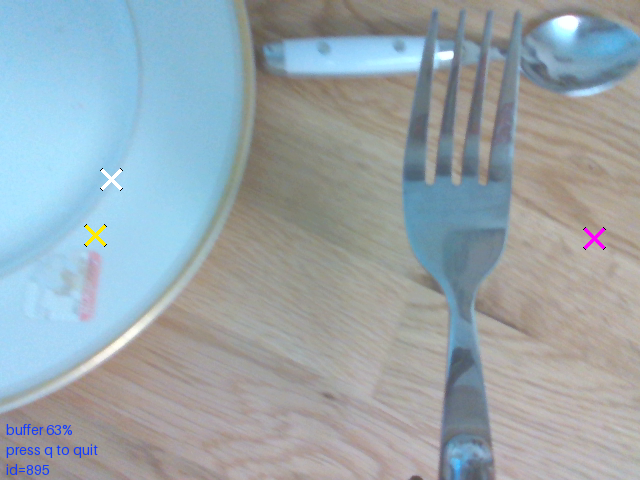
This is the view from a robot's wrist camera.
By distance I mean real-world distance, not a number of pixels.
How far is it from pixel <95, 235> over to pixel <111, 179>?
The distance is about 23 millimetres.
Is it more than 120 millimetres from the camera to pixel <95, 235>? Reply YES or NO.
YES.
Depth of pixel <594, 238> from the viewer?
Roughly 260 millimetres from the viewpoint.
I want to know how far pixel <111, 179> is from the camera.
Roughly 239 millimetres from the viewpoint.
